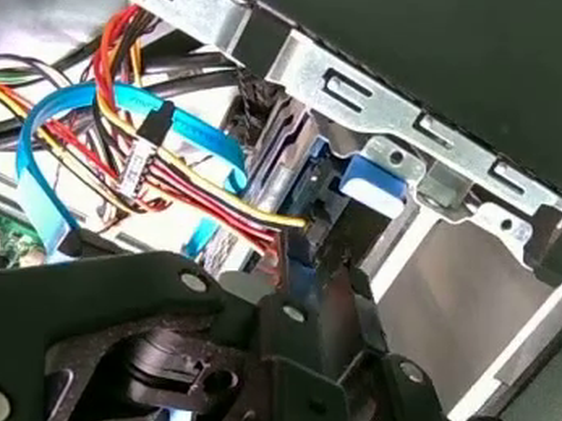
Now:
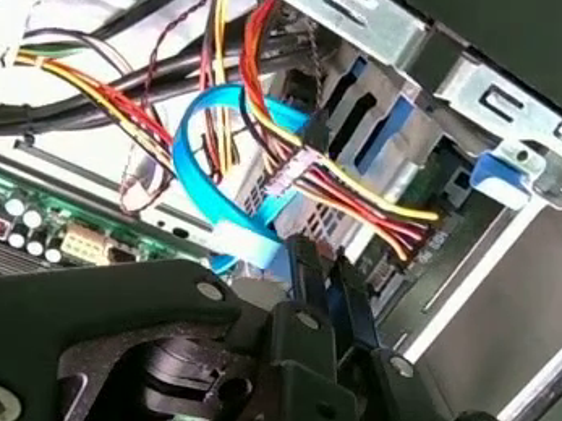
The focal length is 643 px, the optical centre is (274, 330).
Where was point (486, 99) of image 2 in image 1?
[327, 85]
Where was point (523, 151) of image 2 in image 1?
[396, 152]
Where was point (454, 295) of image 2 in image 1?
hidden
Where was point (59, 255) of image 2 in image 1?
hidden
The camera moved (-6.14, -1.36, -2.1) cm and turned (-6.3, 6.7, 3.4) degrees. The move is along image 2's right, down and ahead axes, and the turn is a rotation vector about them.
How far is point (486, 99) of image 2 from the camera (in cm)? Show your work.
Same point in image 1: (327, 85)
Lens distortion: small
Without the rotation = (327, 85) rotated by (6.3, -6.7, -3.4) degrees = (235, 0)
Disparity in x = 235 − 486 = -251 px
Pixels from centre = 235 − 274 = -39 px
Depth = (focal length × move right − pixels from centre × move ahead) ÷ disparity = (643 × (-6.14) − (-39) × (-2.1)) ÷ (-251) = (-3948.02 − 81.9) ÷ (-251) = -4029.92 ÷ (-251) = 16.1 cm
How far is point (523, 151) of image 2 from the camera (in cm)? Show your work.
Same point in image 1: (396, 152)
Lens distortion: small
Without the rotation = (396, 152) rotated by (6.3, -6.7, -3.4) degrees = (309, 71)
Disparity in x = 309 − 523 = -214 px
Pixels from centre = 309 − 274 = 35 px
Depth = (focal length × move right − pixels from centre × move ahead) ÷ disparity = (643 × (-6.14) − 35 × (-2.1)) ÷ (-214) = (-3948.02 − (-73.5)) ÷ (-214) = -3874.52 ÷ (-214) = 18.1 cm
